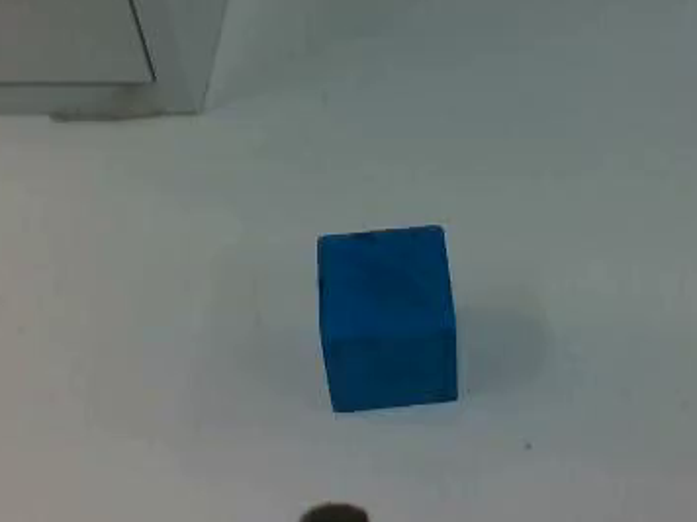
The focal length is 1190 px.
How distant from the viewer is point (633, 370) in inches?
18.20

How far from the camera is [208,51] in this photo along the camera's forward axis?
23.44 inches

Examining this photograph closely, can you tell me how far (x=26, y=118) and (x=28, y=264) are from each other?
0.096 meters

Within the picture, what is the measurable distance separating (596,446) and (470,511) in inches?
2.13

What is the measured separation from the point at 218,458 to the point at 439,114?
20.5 cm

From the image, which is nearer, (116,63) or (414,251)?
(414,251)

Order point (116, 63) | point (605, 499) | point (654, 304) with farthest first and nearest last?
point (116, 63) > point (654, 304) > point (605, 499)

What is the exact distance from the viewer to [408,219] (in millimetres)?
525

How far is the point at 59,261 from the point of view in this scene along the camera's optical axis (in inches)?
20.81

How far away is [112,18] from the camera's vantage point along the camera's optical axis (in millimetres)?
538

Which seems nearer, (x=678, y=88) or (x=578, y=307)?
(x=578, y=307)

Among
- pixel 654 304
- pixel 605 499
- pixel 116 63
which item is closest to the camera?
pixel 605 499

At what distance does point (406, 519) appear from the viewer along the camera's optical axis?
1.412 ft

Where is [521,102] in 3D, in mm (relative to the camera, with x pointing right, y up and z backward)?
(83, 76, -567)

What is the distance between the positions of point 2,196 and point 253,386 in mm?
165

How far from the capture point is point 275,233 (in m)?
0.528

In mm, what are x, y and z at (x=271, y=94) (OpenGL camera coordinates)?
(-38, 81, -587)

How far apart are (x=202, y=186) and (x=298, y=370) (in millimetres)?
116

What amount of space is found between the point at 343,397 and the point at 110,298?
119 millimetres

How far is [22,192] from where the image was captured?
0.559m

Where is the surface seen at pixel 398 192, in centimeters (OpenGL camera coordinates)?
(2.2, 3.1, -53.6)

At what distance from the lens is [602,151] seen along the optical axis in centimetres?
54.1

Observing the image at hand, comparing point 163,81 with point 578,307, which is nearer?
point 578,307
